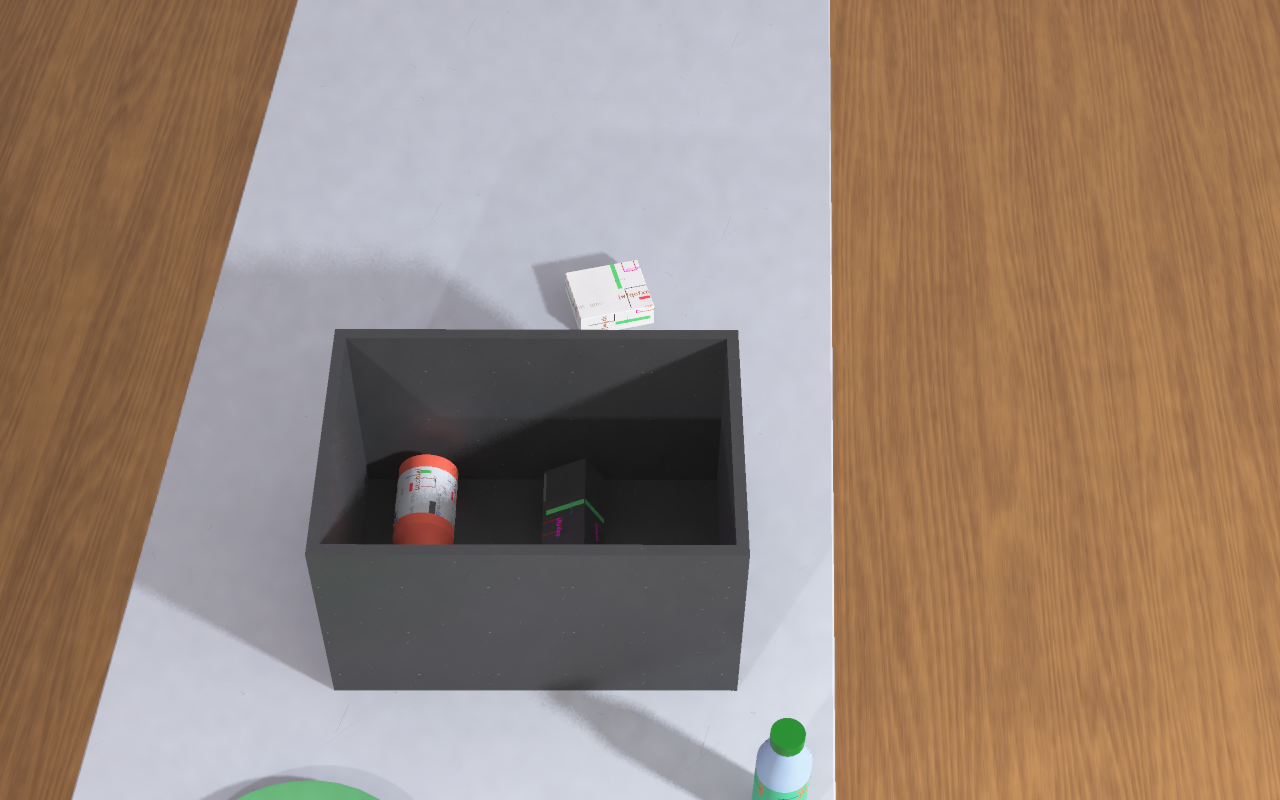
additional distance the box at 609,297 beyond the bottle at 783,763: 1.6 ft.
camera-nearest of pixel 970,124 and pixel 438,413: Pixel 438,413.
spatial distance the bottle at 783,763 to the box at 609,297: 2.1 ft.
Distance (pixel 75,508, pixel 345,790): 4.5 ft.
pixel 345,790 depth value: 5.5 ft.
